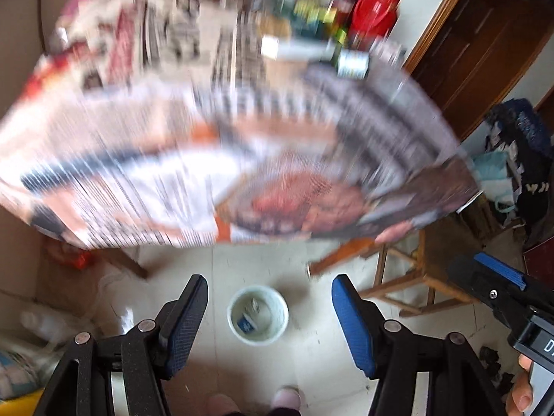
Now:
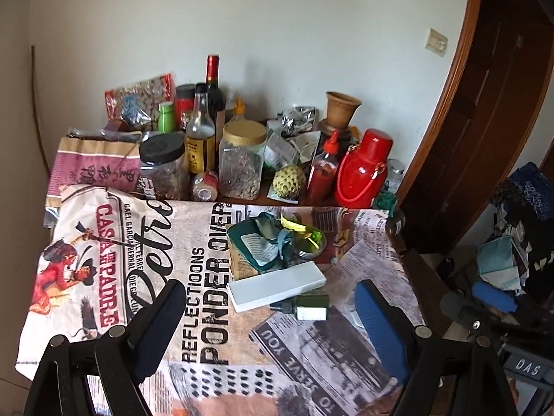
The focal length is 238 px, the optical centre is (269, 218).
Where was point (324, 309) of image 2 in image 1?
[364, 59]
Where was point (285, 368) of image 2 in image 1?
[335, 104]
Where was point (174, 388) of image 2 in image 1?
[198, 108]
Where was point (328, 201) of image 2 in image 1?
hidden
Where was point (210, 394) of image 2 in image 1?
[248, 114]
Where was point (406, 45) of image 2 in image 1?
out of view
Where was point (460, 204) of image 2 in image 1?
[454, 117]
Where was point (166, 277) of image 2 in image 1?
[193, 43]
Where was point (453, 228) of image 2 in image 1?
hidden
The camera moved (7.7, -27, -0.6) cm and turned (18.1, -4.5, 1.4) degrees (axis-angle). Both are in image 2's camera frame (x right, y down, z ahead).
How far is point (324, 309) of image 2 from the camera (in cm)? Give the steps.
Match in image 1: (364, 59)
Lens distortion: too large to triangulate
Estimated depth ≈ 31.8 cm
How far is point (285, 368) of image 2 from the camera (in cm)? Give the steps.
Match in image 1: (335, 104)
Lens distortion: too large to triangulate
Estimated depth ≈ 29.2 cm
